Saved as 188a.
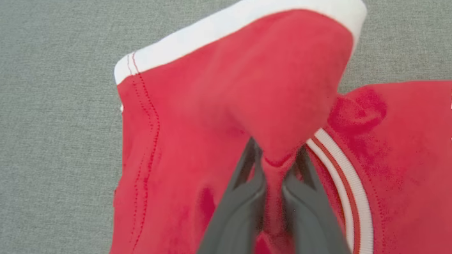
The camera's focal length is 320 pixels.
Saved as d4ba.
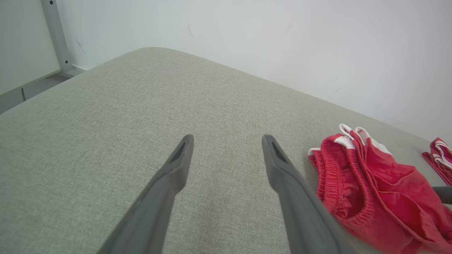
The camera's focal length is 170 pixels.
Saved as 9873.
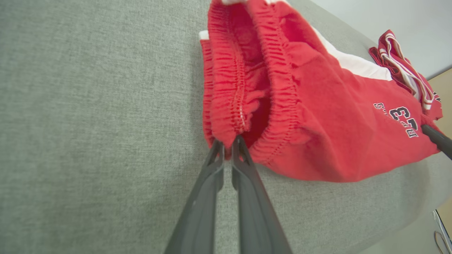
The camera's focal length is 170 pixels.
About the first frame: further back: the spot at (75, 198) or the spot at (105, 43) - The spot at (105, 43)
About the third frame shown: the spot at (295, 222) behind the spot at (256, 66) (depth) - 3 cm
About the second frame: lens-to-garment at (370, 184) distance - 16 cm
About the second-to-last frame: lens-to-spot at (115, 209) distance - 15 cm
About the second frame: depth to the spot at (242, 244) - 15 cm
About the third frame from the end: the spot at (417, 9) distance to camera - 23 cm
